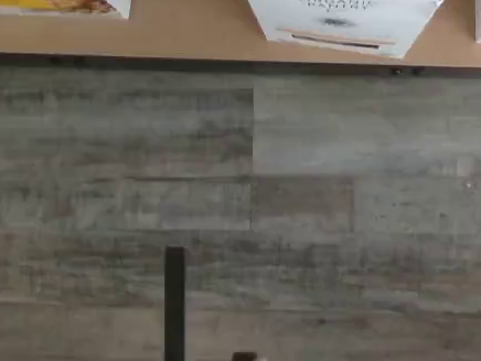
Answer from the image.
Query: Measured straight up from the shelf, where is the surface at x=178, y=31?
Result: ~0 millimeters
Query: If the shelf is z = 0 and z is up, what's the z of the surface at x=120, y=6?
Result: ~28 millimeters
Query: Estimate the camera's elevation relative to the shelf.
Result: ~565 millimeters
